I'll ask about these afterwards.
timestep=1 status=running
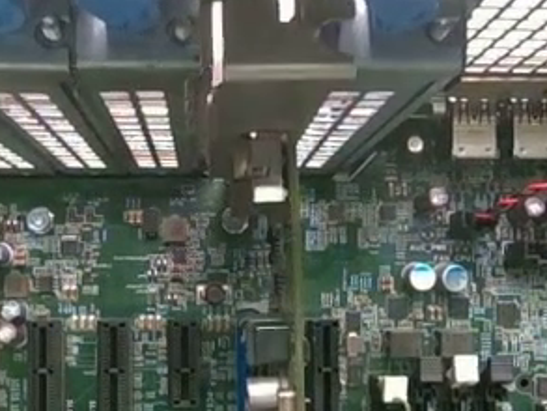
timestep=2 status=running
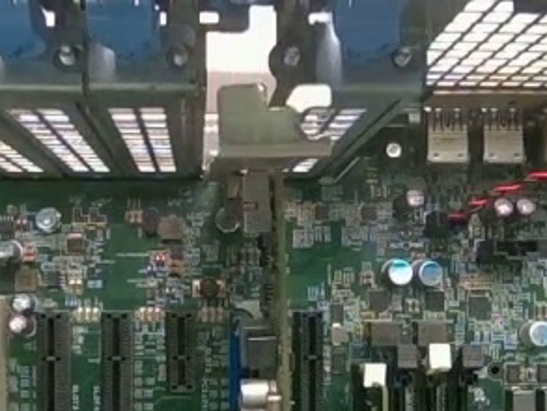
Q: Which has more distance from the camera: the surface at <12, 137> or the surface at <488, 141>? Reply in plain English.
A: I'd go with the surface at <488, 141>.
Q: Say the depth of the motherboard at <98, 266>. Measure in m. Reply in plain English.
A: I'd say 0.237 metres.
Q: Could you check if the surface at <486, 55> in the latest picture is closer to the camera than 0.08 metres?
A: no
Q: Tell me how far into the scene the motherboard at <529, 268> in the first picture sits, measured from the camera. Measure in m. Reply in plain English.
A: Around 0.230 metres.
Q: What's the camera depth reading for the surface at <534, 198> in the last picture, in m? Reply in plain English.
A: I'd say 0.251 metres.
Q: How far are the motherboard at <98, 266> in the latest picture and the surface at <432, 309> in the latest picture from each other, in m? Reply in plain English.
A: Around 0.111 metres.
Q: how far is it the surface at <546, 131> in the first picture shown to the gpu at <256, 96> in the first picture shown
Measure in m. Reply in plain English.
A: It's about 0.122 metres.
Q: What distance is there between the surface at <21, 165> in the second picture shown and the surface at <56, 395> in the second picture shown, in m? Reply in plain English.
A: They're about 0.074 metres apart.
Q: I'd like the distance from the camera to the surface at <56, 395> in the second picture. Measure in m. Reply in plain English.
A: Somewhere near 0.229 metres.
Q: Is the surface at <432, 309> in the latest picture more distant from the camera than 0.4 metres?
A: no
